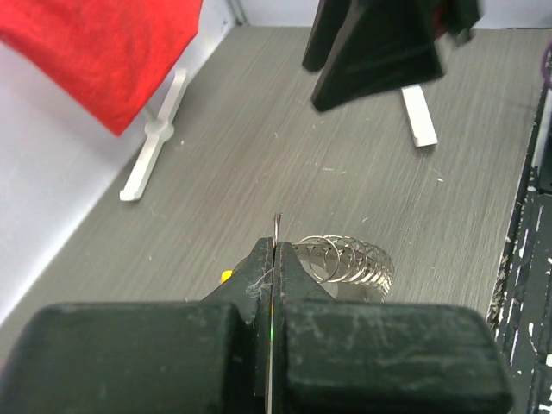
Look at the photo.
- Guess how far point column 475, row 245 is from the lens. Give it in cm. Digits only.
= 42.8
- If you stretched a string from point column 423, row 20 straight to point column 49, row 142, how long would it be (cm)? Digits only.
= 65.8
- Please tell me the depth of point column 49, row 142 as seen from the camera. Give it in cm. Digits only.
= 60.9
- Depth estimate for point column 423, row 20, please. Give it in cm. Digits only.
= 16.8
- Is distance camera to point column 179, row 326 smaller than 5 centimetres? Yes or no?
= yes
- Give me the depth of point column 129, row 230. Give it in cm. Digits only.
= 62.1
